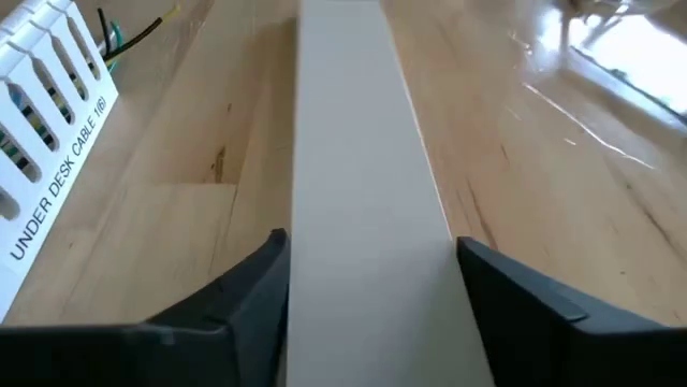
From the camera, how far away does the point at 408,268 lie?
9.8 centimetres

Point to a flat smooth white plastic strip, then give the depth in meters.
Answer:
(360, 183), 0.117 meters

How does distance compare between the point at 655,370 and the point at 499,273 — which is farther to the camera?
the point at 499,273

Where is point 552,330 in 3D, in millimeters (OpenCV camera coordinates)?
(38, 25, 63)

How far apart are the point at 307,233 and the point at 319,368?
37 millimetres

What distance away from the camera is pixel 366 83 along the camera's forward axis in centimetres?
15.5

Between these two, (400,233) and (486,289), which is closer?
(486,289)

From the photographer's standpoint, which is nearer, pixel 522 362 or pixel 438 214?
pixel 522 362

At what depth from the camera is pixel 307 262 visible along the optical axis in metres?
0.098

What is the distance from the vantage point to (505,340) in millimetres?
77

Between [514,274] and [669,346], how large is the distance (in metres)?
0.035

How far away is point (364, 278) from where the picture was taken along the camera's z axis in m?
0.095

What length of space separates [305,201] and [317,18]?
130mm

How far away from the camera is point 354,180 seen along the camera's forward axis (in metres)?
0.118

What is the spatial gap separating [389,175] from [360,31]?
10.4 cm

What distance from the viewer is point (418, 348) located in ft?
0.276

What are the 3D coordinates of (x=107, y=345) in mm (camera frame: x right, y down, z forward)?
(-23, 15, 34)

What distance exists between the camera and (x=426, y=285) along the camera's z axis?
95 millimetres
